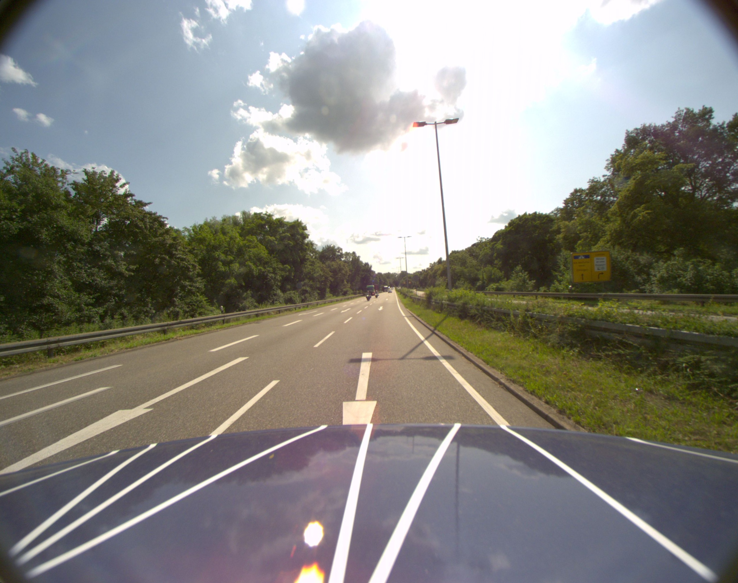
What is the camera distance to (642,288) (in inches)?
677

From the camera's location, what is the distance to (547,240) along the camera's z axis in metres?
53.3

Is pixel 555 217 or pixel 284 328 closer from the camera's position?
pixel 284 328

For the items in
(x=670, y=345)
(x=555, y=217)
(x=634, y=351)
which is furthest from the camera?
(x=555, y=217)

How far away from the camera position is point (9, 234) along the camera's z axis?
8213 millimetres

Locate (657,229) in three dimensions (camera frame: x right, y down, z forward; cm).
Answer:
(2218, -506, 2004)

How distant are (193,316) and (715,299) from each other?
26.7 meters

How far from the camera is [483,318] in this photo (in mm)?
9067

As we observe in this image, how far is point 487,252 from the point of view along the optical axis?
70.9m

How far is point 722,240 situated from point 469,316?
29254mm

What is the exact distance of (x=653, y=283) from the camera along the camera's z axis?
16.6 m

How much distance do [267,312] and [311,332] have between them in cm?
1045

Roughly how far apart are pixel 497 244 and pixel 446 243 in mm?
63163

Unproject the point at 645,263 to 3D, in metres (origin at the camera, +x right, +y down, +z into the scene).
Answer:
(18.81, -2.14, 17.72)

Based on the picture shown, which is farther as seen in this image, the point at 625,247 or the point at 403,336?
the point at 625,247

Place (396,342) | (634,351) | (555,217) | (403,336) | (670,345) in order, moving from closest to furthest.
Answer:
(670,345), (634,351), (396,342), (403,336), (555,217)

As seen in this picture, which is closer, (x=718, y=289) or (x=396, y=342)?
(x=396, y=342)

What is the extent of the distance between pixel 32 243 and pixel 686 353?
1755cm

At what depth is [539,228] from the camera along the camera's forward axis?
2090 inches

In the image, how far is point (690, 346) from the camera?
10.8ft

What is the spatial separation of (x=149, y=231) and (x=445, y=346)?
17.4m

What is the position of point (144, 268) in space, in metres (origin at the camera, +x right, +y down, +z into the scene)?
(-14.48, -1.65, 16.58)

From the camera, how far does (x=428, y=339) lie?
341 inches
